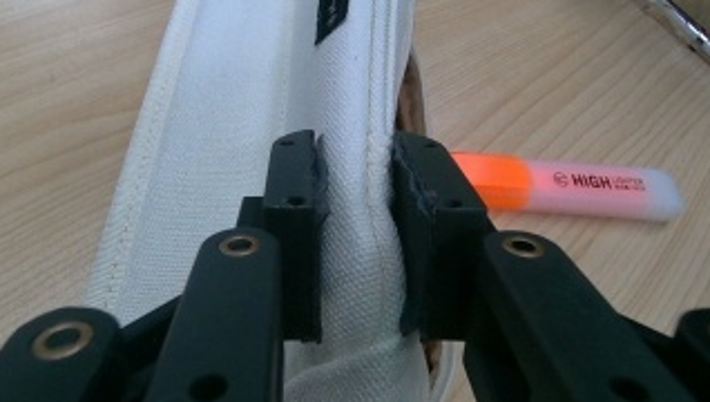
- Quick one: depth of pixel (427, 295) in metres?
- 0.088 meters
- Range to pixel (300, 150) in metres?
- 0.106 meters
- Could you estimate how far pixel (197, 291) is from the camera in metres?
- 0.066 meters
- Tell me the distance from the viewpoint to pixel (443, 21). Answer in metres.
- 0.278 meters
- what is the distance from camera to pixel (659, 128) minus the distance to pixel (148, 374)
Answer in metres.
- 0.211 meters
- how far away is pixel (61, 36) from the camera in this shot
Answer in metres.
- 0.209 meters
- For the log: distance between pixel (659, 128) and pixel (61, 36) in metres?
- 0.312 meters
